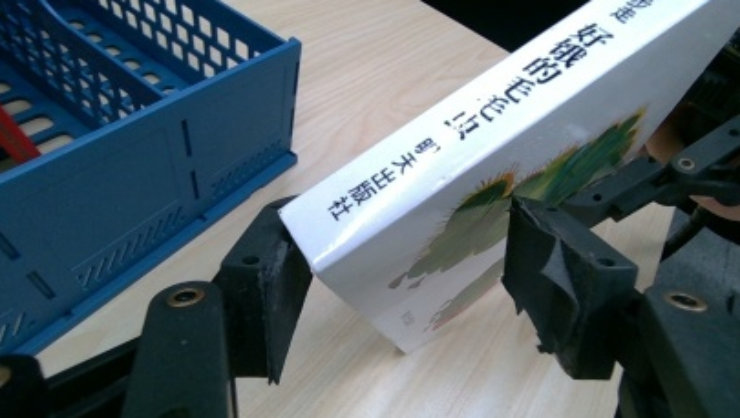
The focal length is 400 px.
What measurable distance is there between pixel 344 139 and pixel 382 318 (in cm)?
20.2

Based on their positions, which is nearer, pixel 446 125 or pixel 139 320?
pixel 446 125

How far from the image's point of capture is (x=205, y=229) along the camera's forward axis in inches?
9.70

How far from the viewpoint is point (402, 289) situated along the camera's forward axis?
0.457ft

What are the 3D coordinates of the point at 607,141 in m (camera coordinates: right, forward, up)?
(0.086, 0.141, 0.024)

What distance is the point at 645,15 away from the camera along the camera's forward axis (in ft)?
0.340

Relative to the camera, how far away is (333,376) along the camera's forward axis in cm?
21.1

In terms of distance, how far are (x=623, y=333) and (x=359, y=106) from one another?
315 mm

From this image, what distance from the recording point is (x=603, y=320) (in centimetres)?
7.2

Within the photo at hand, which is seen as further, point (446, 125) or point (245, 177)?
point (245, 177)

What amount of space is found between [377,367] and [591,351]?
162 millimetres

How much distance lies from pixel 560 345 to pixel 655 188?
0.113 meters

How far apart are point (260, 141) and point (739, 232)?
54.76 inches

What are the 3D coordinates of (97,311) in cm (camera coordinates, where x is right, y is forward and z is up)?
(-14.0, 20.6, -5.3)

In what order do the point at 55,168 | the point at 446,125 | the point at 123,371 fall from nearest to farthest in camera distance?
the point at 123,371 → the point at 446,125 → the point at 55,168

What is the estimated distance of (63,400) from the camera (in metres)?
0.060

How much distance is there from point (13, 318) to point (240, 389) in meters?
0.102

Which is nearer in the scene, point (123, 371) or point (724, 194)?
point (123, 371)

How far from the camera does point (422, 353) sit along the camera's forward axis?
0.230 metres

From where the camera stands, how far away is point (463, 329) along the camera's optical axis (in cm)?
24.5

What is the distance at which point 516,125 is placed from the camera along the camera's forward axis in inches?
3.93

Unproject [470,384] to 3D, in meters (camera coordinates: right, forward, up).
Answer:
(0.057, 0.224, -0.100)

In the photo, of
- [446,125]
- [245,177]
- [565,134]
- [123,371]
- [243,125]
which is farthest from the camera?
[245,177]
